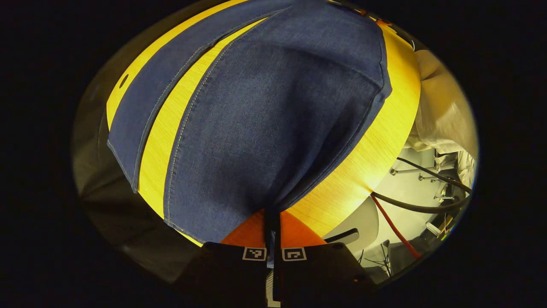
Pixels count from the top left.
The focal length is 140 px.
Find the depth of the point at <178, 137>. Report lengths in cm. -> About 13.3 centimetres
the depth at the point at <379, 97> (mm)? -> About 101 millimetres
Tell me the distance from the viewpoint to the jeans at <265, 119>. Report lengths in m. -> About 0.117 metres
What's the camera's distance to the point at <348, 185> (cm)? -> About 11.9 centimetres
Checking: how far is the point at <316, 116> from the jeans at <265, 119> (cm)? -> About 4.6 centimetres
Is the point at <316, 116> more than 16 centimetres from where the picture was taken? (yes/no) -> No
